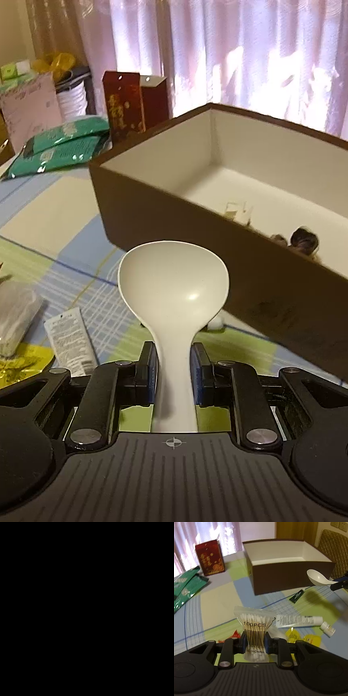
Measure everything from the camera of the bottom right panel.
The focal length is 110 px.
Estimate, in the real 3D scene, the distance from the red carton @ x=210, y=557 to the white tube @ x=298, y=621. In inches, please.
roughly 17 inches

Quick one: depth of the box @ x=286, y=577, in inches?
roughly 13 inches

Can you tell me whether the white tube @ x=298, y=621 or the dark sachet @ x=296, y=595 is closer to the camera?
the white tube

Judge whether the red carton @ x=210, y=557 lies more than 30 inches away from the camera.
no

